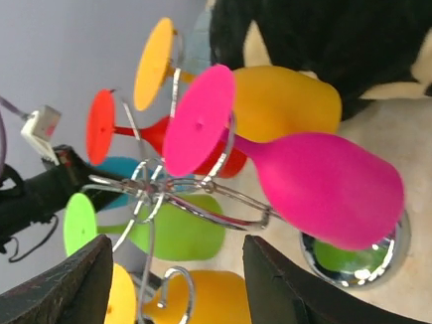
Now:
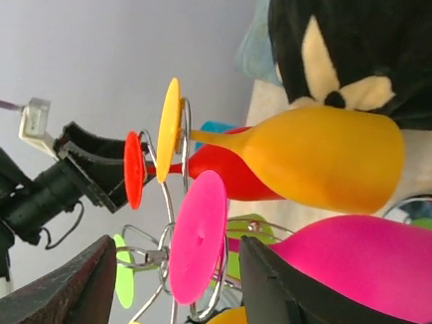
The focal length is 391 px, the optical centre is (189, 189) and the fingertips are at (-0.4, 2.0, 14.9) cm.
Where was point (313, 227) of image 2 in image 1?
[289, 137]
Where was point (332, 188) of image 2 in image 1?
[291, 125]
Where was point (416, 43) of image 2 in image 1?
[339, 34]
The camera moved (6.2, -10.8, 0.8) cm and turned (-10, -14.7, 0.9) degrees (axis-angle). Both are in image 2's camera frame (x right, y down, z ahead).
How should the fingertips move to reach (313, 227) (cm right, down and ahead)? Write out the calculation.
Same point in image 1: (289, 137)
Lens distortion: small
Corrected for the turn = (289, 137) rotated by (10, 14.7, -0.9) degrees = (412, 52)
Parallax in y = 52 − 227 = -175 px
Pixels from centre = 52 − 189 = -137 px
Depth = (focal length × move down − pixels from centre × move ahead) / parallax = (391 × (-10.8) − (-137) × 0.8) / (-175) = (-4222.8 − (-109.6)) / (-175) = -4113.2 / (-175) = 23.5 cm
Right of the camera = (x − centre x) × depth / focal length = (313 − 189) × 23.5 / 391 = 7.5 cm
Down from the camera = (y − centre y) × depth / focal length = (227 − 189) × 23.5 / 391 = 2.3 cm
From the fingertips = (right, down, depth) − fingertips = (7.5, 2.3, 23.5) − (-0.4, 2.0, 14.9) = (7.9, 0.3, 8.6) cm
If I closed now, would that point be between the fingertips? no
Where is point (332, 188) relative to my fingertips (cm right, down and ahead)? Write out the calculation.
Same point in image 1: (291, 125)
Lens distortion: small
Corrected for the turn = (291, 125) rotated by (10, 14.7, -0.9) degrees = (416, 37)
Parallax in y = 37 − 188 = -151 px
Pixels from centre = 37 − 189 = -152 px
Depth = (focal length × move down − pixels from centre × move ahead) / parallax = (391 × (-10.8) − (-152) × 0.8) / (-151) = (-4222.8 − (-121.6)) / (-151) = -4101.2 / (-151) = 27.2 cm
Right of the camera = (x − centre x) × depth / focal length = (332 − 189) × 27.2 / 391 = 9.9 cm
Down from the camera = (y − centre y) × depth / focal length = (188 − 189) × 27.2 / 391 = -0.1 cm
From the fingertips = (right, down, depth) − fingertips = (9.9, -0.1, 27.2) − (-0.4, 2.0, 14.9) = (10.3, -2.1, 12.3) cm
If I closed now, would that point be between the fingertips? no
